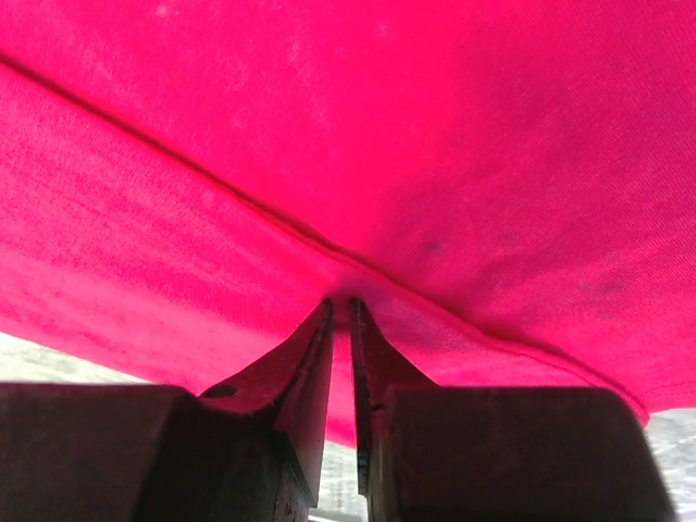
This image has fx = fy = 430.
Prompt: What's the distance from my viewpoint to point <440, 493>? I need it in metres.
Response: 0.032 m

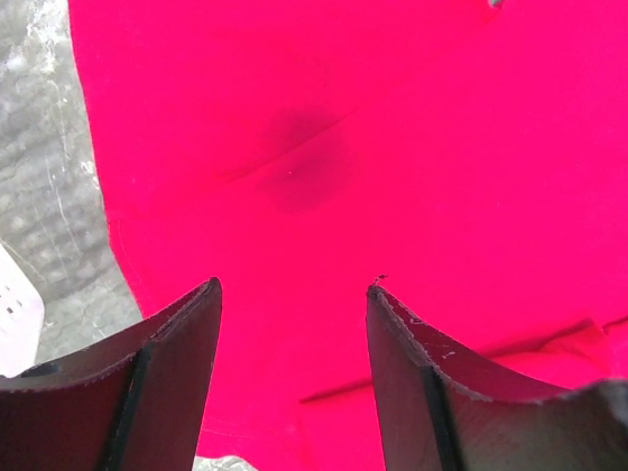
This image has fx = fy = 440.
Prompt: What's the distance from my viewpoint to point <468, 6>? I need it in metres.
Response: 0.213 m

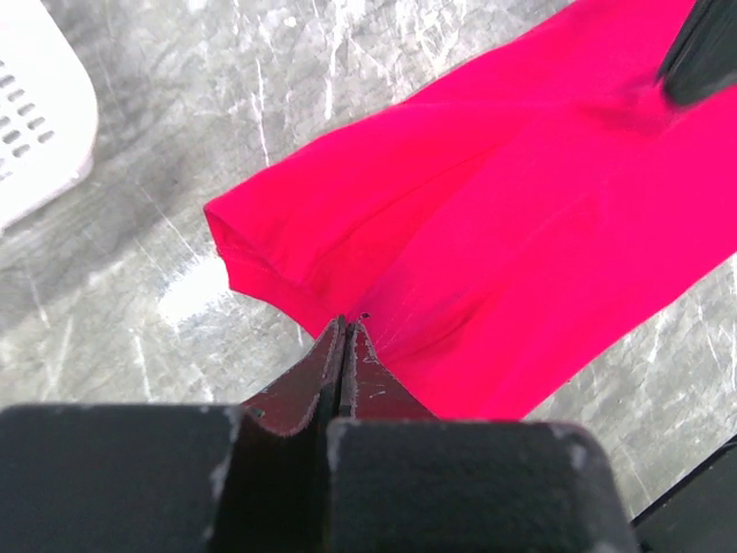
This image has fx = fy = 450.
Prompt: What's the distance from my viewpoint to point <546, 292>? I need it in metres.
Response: 0.309 m

